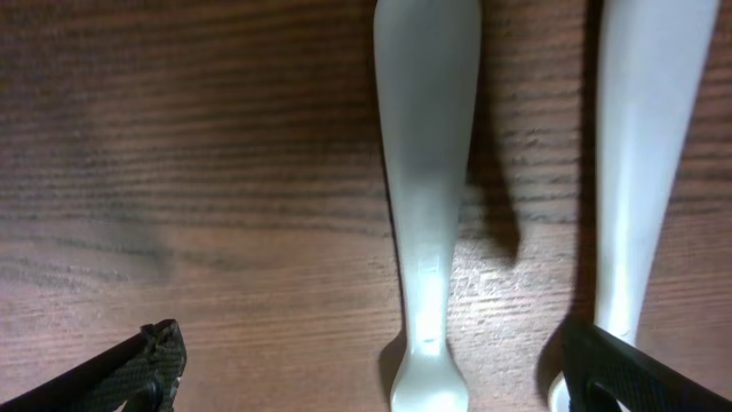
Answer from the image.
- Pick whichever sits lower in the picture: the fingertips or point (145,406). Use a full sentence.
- Point (145,406) is lower in the picture.
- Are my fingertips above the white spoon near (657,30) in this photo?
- No.
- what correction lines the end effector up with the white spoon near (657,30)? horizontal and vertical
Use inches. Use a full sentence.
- In the wrist camera view, aligning the jaws with the white spoon near (657,30) takes a move of 2.4 inches right and 2.8 inches up.
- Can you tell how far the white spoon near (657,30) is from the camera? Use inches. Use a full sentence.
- Relative to the camera, the white spoon near (657,30) sits at a depth of 3.0 inches.
